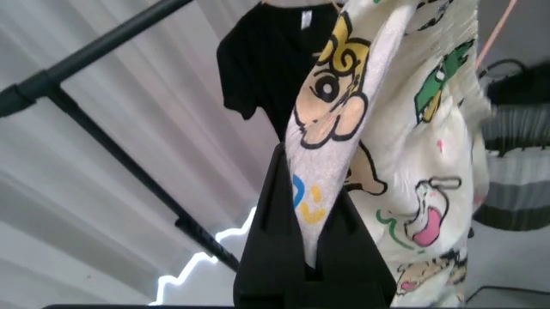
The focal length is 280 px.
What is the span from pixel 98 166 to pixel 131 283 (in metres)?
0.666

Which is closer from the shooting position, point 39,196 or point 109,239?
point 39,196

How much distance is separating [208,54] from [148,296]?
1.231 meters

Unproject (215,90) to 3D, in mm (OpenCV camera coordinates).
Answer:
(-229, -269, 1154)

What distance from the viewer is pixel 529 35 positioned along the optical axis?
4.305 ft

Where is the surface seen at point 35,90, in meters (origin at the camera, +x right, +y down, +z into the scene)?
(-0.319, -0.089, 0.379)

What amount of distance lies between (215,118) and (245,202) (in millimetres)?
535

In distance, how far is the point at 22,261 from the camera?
106.9 centimetres

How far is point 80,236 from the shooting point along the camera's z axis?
114.5 centimetres

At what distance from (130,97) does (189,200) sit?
0.554m

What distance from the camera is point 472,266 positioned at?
3.244 feet

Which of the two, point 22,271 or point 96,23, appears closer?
point 96,23

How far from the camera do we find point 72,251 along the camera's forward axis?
3.777 ft

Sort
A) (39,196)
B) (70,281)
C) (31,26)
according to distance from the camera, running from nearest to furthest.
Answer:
(31,26), (39,196), (70,281)

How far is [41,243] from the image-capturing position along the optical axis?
1075mm

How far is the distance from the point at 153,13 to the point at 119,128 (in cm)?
73.1

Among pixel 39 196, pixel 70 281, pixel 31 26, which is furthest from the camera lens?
pixel 70 281

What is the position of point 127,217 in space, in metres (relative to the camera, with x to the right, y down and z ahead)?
(-0.623, 0.269, 1.217)

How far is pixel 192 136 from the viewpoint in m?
1.201

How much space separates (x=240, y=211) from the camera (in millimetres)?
1533

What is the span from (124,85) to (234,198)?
2.485 ft

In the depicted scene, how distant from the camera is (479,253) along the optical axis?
1.019 meters
